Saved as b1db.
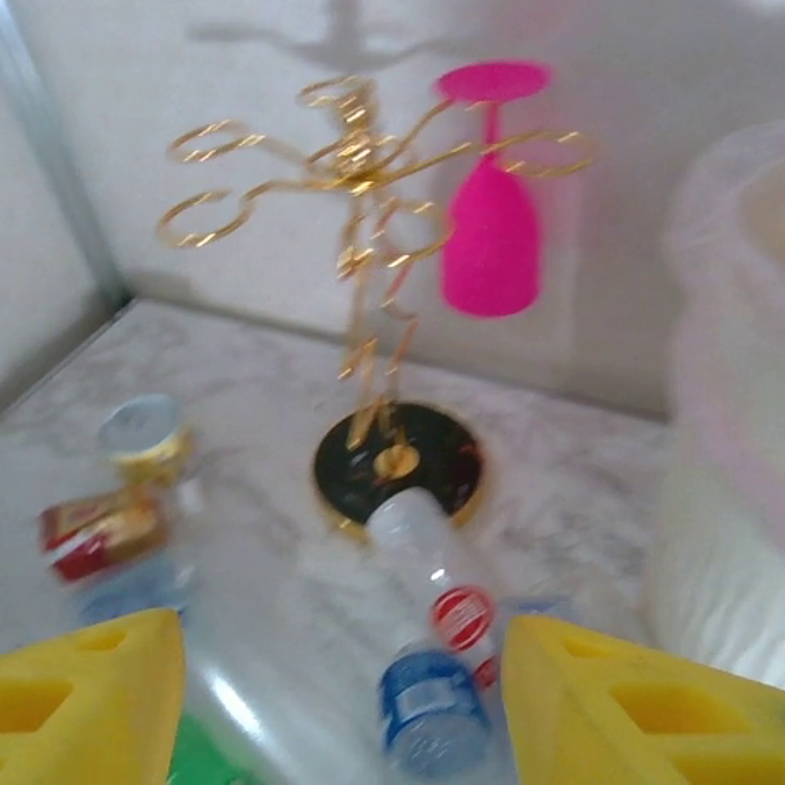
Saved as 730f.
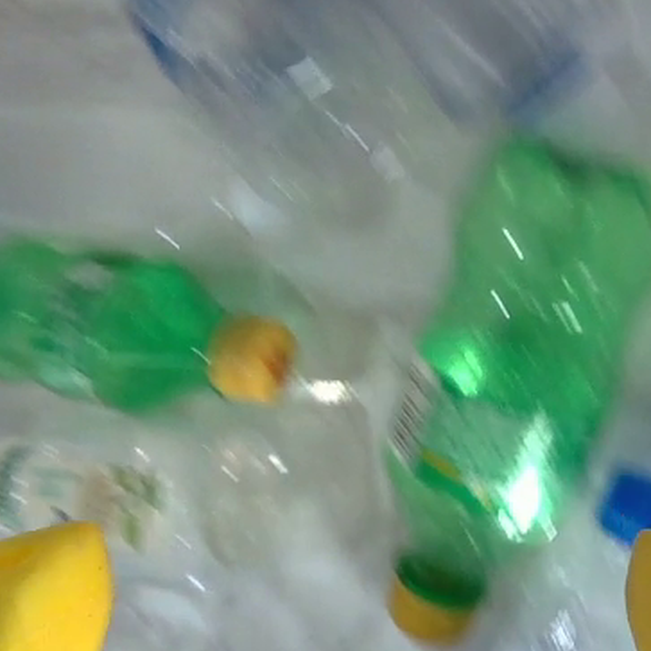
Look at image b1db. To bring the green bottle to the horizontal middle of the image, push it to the right.
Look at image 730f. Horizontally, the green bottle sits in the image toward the right.
